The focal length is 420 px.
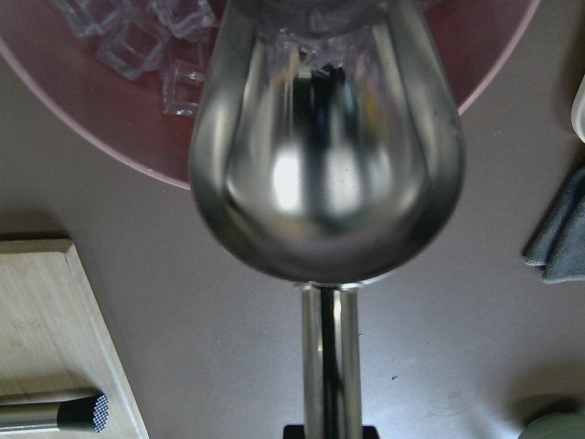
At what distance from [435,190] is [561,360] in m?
0.446

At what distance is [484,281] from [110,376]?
348 millimetres

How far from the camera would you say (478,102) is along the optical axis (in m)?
0.276

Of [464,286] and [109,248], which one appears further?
[464,286]

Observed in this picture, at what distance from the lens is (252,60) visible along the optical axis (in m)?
0.131

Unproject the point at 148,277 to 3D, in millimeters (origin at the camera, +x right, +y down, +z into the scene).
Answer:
(-117, 48, 340)

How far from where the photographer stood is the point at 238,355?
0.406 m

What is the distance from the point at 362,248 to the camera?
11.9 centimetres

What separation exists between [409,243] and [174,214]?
0.717 ft

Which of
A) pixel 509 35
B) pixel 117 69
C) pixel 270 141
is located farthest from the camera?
pixel 117 69

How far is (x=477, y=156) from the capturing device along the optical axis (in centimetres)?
29.9

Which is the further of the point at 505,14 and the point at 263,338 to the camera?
the point at 263,338

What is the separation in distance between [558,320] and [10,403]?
0.532 metres

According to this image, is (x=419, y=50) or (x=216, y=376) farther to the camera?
(x=216, y=376)

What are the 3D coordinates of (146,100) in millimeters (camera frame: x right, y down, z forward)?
(-73, -59, 210)

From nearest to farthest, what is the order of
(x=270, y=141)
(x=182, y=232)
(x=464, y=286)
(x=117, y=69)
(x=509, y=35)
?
(x=270, y=141), (x=509, y=35), (x=117, y=69), (x=182, y=232), (x=464, y=286)

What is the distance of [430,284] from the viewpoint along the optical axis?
37.1 centimetres

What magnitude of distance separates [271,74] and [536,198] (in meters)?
0.279

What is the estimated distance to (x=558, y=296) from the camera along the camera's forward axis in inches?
15.58

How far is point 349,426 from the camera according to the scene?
0.107 meters

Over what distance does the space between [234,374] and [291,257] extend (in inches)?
13.37

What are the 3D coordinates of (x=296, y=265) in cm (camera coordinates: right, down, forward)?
(0.1, 1.4, 12.1)

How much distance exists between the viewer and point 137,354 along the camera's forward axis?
394mm
